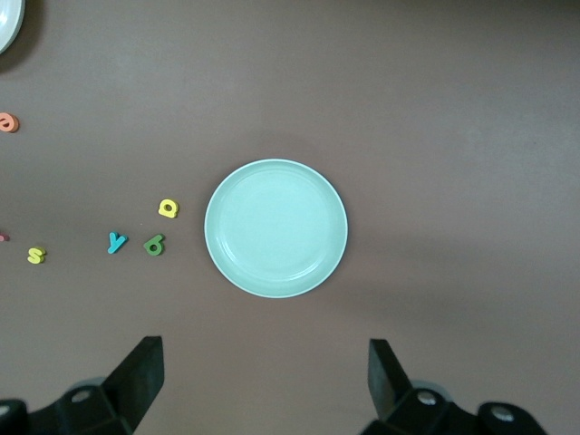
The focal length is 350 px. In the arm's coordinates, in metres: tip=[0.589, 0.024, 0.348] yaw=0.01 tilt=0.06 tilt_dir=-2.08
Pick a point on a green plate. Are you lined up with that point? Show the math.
Green plate: at (276, 227)
Spot straight below the gripper: (290, 219)
Error right in the picture ≈ -0.019 m
Error up in the picture ≈ -0.012 m
Picture right, in the arm's axes = (cos(yaw), sin(yaw)) = (cos(0.01), sin(0.01)) = (1.000, 0.010)
Picture up, in the arm's axes = (-sin(yaw), cos(yaw)) = (-0.010, 1.000)
Move = error right × picture right + error up × picture up = -0.019 × (1.000, 0.010) + (-0.012) × (-0.010, 1.000) = (-0.019, -0.012) m
Target = tip + move = (0.589, 0.024) + (-0.019, -0.012) = (0.570, 0.012) m
Distance to move = √((-0.019)² + (-0.012)²) = 0.022 m
Lined up (within 0.02 m)? 0.022 ≥ 0.02, so no
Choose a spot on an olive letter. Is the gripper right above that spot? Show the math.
Olive letter: at (154, 245)
Spot straight below the gripper: (290, 219)
Error right in the picture ≈ -0.200 m
Error up in the picture ≈ -0.037 m
Picture right, in the arm's axes = (cos(yaw), sin(yaw)) = (cos(0.01), sin(0.01)) = (1.000, 0.010)
Picture up, in the arm's axes = (-sin(yaw), cos(yaw)) = (-0.010, 1.000)
Move = error right × picture right + error up × picture up = -0.200 × (1.000, 0.010) + (-0.037) × (-0.010, 1.000) = (-0.200, -0.039) m
Target = tip + move = (0.589, 0.024) + (-0.200, -0.039) = (0.389, -0.015) m
Distance to move = √((-0.200)² + (-0.039)²) = 0.204 m
Lined up (within 0.02 m)? 0.204 ≥ 0.02, so no
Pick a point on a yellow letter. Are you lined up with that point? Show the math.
Yellow letter: at (168, 207)
Spot straight below the gripper: (290, 219)
Error right in the picture ≈ -0.178 m
Error up in the picture ≈ 0.018 m
Picture right, in the arm's axes = (cos(yaw), sin(yaw)) = (cos(0.01), sin(0.01)) = (1.000, 0.010)
Picture up, in the arm's axes = (-sin(yaw), cos(yaw)) = (-0.010, 1.000)
Move = error right × picture right + error up × picture up = -0.178 × (1.000, 0.010) + 0.018 × (-0.010, 1.000) = (-0.178, 0.016) m
Target = tip + move = (0.589, 0.024) + (-0.178, 0.016) = (0.411, 0.040) m
Distance to move = √((-0.178)² + 0.016²) = 0.179 m
Lined up (within 0.02 m)? 0.179 ≥ 0.02, so no
